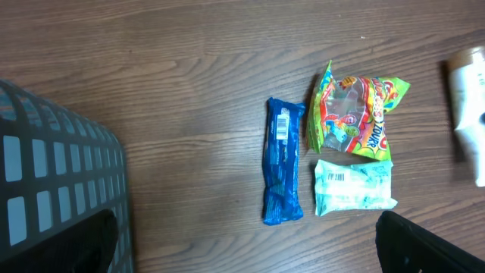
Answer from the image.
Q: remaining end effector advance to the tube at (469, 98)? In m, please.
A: 0.286 meters more.
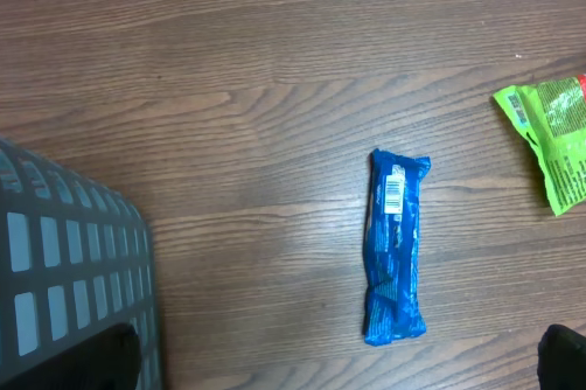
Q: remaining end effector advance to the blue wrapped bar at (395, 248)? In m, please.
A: 0.243 meters more.
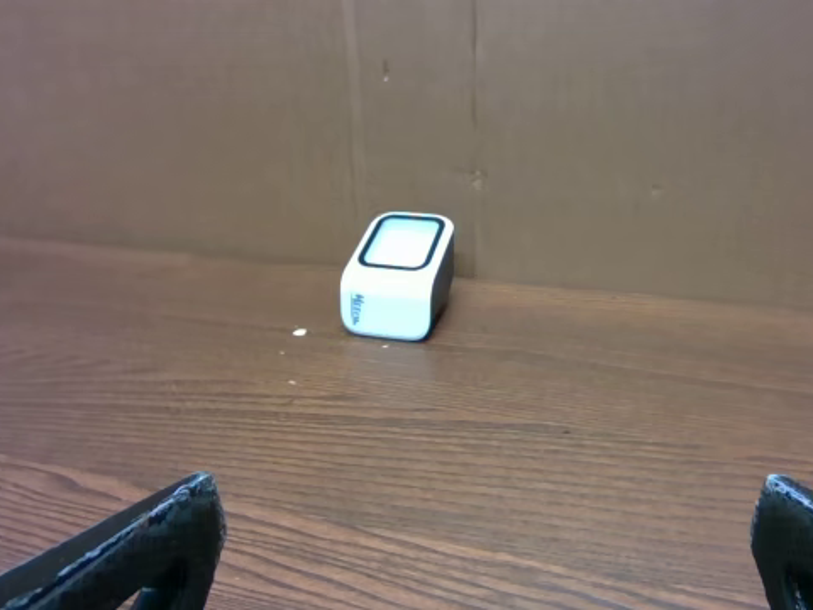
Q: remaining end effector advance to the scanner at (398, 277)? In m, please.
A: 0.399 meters more.
